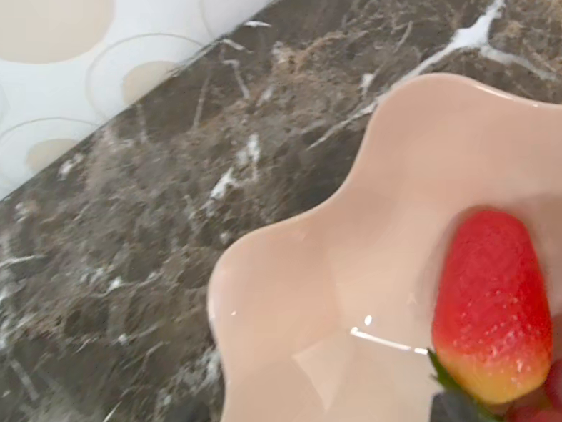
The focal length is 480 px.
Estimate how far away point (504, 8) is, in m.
0.233
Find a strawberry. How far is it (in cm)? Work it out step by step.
Position in the image: (490, 307)
Edges: (434, 308), (548, 304)
Apparent size = sqrt((548 - 434)**2 + (308 - 304)**2) = 114 px
True size ~ 3.8 cm
Distance from the camera = focal length * true size / apparent size = 480 * 3.8 / 114 = 16.0 cm
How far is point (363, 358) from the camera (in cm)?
19.8
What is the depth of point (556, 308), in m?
0.173
